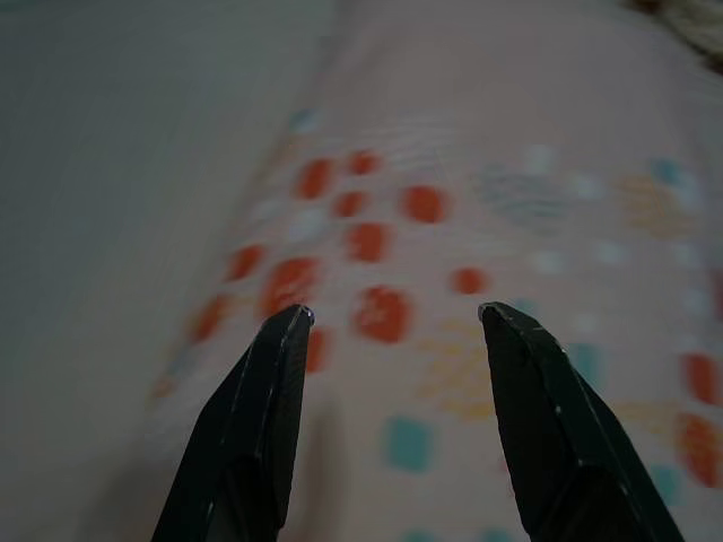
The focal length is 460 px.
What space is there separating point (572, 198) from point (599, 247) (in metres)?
0.040

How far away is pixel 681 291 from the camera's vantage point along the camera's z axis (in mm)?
294

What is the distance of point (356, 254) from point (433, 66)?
194 millimetres

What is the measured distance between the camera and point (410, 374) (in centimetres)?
24.9

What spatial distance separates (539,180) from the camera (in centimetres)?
31.8

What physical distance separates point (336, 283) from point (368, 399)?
7.2 cm

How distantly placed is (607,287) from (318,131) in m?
0.235

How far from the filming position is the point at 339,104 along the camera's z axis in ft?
1.227

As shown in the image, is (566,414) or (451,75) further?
(451,75)

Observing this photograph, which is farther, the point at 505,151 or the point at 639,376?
the point at 505,151

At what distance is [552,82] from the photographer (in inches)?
14.67

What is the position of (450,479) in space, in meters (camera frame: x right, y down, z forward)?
(0.041, 0.103, 0.227)

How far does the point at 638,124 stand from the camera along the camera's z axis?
36.1cm

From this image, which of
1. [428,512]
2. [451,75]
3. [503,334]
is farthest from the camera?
[451,75]

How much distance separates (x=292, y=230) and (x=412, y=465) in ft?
0.542

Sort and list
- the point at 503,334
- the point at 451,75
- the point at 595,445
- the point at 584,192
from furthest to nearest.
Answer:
the point at 451,75 → the point at 584,192 → the point at 503,334 → the point at 595,445

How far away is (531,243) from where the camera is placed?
0.291 metres

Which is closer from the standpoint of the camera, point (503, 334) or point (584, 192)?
point (503, 334)

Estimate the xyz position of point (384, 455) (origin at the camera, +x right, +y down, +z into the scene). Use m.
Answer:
(0.009, 0.093, 0.231)

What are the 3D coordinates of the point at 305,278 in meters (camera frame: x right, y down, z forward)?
(-0.038, 0.005, 0.285)

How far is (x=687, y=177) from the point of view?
346 millimetres

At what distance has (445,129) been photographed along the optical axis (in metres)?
0.339

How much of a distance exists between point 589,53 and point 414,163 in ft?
0.694
